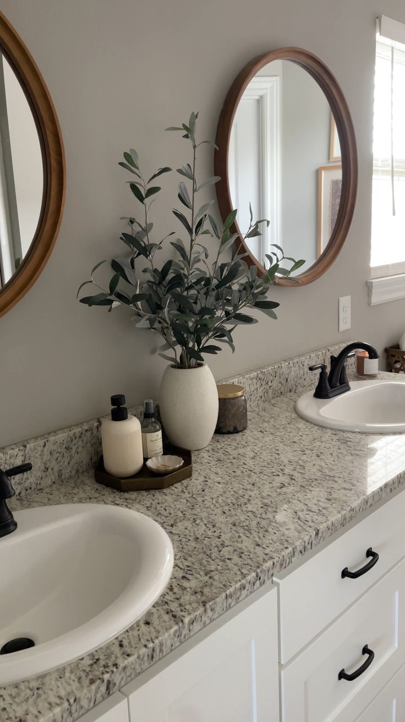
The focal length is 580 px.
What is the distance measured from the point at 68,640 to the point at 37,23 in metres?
1.05

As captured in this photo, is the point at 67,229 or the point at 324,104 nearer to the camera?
the point at 67,229

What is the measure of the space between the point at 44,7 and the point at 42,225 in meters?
0.40

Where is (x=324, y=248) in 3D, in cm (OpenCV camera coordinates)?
(39, -36, 184)

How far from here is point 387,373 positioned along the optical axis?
190 cm

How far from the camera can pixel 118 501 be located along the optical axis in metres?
1.08

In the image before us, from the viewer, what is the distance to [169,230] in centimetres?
138

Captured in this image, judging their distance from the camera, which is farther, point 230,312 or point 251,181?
point 251,181

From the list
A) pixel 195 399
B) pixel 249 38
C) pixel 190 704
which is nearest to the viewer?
pixel 190 704

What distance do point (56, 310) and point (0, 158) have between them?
301 millimetres

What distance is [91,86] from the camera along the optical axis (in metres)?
1.18

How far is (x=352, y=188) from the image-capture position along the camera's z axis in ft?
6.22

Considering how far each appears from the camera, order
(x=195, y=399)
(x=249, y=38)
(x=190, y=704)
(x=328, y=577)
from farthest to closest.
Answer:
(x=249, y=38)
(x=195, y=399)
(x=328, y=577)
(x=190, y=704)

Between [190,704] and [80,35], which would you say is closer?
[190,704]

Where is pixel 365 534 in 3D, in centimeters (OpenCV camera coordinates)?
(31, 33, 109)

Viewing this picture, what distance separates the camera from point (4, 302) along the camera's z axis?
42.0 inches

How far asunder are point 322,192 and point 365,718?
1.40m

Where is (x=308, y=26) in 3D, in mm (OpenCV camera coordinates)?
(307, -968, 1682)

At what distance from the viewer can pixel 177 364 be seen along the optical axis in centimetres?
131

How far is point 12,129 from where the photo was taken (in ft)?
3.48

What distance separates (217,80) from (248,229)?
37 cm

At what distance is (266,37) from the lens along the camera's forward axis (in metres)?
1.55

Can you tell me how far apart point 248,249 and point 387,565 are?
0.84 m
